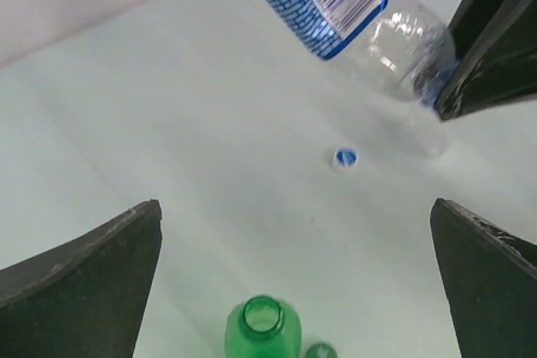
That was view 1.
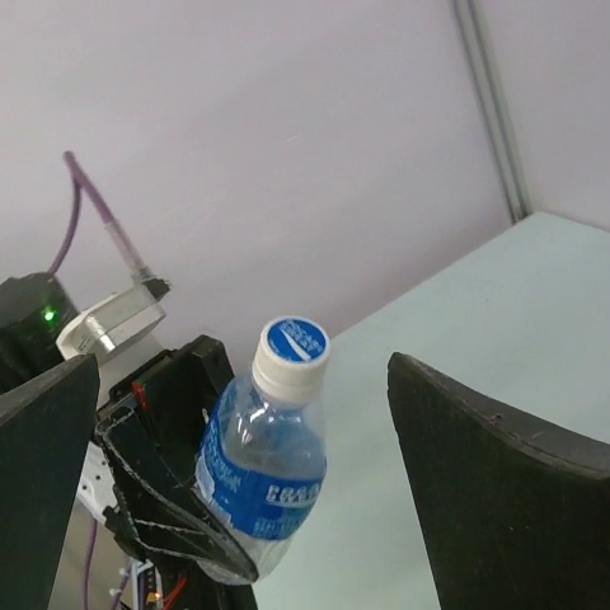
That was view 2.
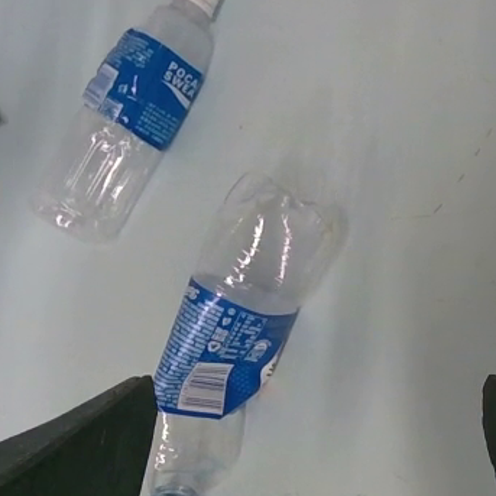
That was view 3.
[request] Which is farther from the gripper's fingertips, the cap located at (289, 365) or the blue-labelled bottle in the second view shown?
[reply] the blue-labelled bottle
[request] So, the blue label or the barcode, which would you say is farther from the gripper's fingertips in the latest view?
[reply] the blue label
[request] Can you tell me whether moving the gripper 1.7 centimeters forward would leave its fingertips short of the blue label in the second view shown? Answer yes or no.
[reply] yes
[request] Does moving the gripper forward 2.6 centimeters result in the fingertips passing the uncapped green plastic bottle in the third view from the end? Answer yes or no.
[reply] yes
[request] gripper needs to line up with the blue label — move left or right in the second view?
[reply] right
